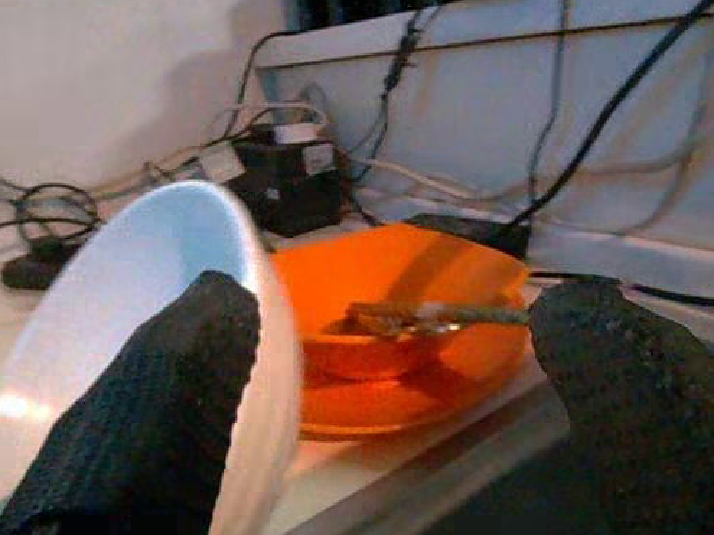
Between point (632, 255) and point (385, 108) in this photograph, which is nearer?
point (632, 255)

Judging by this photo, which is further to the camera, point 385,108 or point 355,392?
point 385,108

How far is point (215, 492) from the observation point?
76 mm

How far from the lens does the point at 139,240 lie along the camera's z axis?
245mm

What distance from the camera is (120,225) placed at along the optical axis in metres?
0.245

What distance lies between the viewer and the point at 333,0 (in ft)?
2.397

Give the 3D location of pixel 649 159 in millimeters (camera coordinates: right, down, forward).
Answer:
(211, -78, 410)

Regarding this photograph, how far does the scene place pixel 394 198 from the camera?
66.3cm

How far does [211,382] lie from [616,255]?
438mm

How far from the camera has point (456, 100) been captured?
0.543 metres

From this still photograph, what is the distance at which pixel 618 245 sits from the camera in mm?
451

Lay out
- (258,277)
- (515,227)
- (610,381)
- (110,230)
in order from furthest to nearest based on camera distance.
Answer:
(515,227) > (110,230) > (258,277) > (610,381)

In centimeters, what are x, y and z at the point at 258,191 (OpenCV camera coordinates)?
(-12.0, -9.3, 69.9)

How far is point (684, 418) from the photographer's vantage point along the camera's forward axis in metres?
0.066

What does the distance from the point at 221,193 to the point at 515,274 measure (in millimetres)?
219

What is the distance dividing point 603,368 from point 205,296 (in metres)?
0.060

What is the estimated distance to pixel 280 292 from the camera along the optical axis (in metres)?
0.164

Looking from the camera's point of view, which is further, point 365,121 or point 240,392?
point 365,121

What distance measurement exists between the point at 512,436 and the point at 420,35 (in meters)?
0.390

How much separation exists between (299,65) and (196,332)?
75.1 cm

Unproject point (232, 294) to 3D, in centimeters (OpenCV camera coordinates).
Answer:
(-2.1, 0.4, 9.6)

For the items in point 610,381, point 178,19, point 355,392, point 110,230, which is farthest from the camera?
point 178,19

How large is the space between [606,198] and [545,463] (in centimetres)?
23.9
